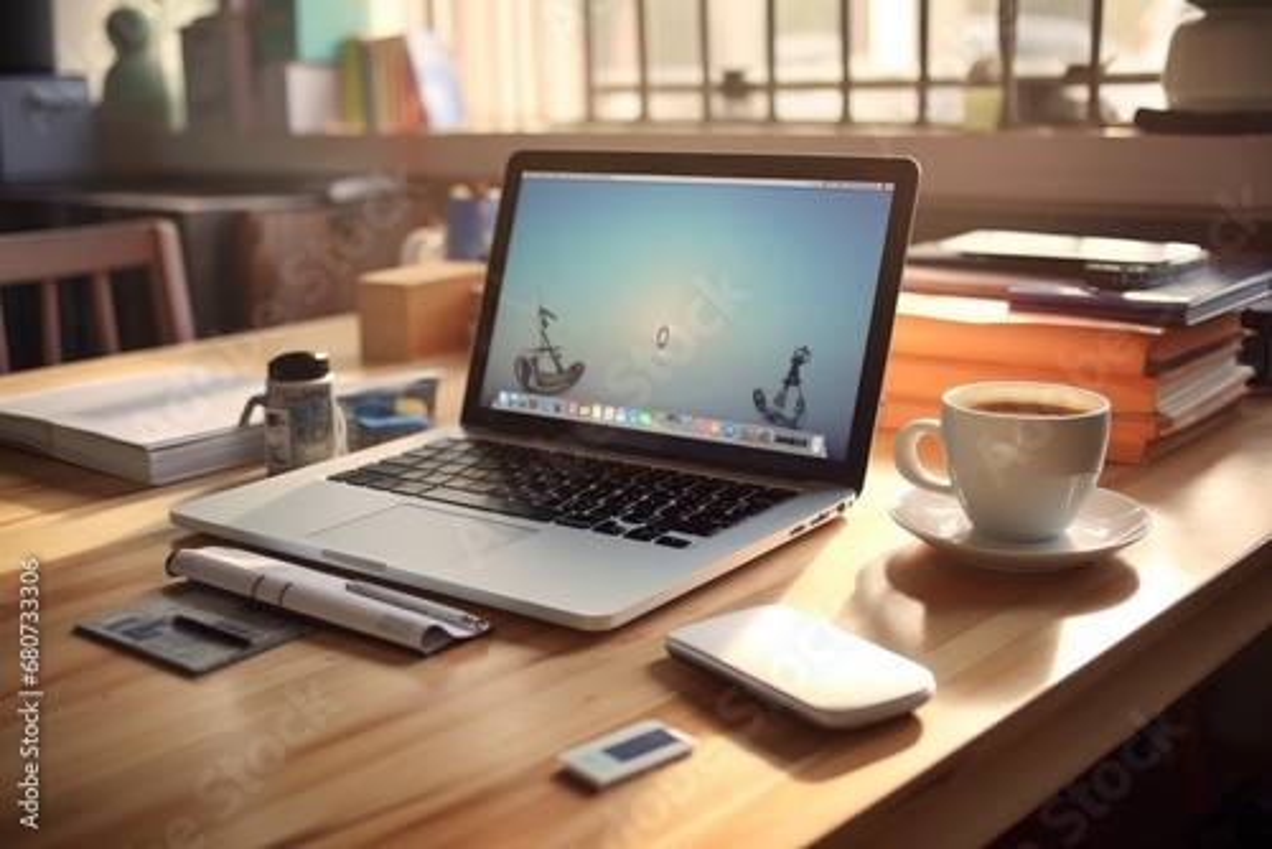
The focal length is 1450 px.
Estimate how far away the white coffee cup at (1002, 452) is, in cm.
92.3
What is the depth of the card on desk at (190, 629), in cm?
85.3
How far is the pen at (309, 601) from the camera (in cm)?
85.8
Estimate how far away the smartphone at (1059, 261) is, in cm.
137.5
